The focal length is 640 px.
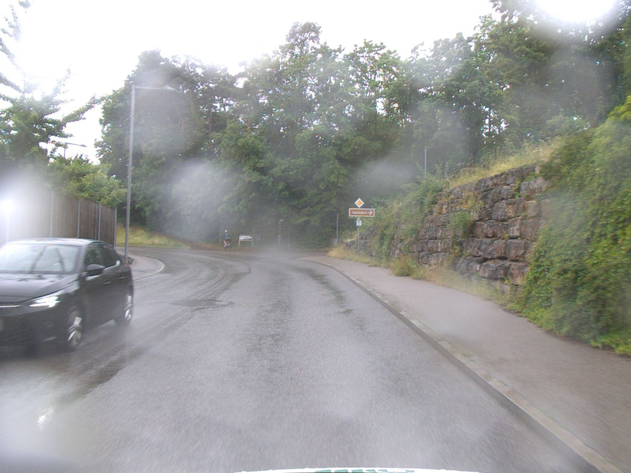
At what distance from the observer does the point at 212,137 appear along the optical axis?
206ft

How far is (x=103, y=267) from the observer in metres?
9.90

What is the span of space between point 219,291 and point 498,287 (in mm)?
7840

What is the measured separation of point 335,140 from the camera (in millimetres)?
55871

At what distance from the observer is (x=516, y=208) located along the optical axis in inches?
600

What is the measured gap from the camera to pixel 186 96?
67.4 m

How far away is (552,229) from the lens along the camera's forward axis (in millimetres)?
12121

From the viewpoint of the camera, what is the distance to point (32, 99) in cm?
2547

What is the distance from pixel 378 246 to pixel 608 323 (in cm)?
2446

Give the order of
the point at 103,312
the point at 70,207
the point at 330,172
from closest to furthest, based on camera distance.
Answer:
the point at 103,312 < the point at 70,207 < the point at 330,172

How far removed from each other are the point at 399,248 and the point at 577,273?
20.7 m

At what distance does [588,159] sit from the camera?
1088 cm

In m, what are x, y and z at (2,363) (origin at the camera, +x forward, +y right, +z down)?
(8.34, -4.04, 1.56)

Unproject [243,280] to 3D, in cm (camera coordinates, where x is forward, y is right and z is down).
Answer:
(2219, -248, 146)

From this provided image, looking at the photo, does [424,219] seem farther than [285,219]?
No

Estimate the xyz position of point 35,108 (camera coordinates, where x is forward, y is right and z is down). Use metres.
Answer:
(24.07, -10.48, -4.55)

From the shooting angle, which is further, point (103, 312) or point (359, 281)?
point (359, 281)

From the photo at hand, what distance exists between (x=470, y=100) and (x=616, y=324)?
4378 centimetres

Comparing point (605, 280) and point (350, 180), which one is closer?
point (605, 280)

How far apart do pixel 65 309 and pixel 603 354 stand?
6.93 meters

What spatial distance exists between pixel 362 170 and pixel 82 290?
4654cm

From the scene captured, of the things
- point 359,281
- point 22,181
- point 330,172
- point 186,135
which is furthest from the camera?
point 186,135

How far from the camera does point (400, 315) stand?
12.4m
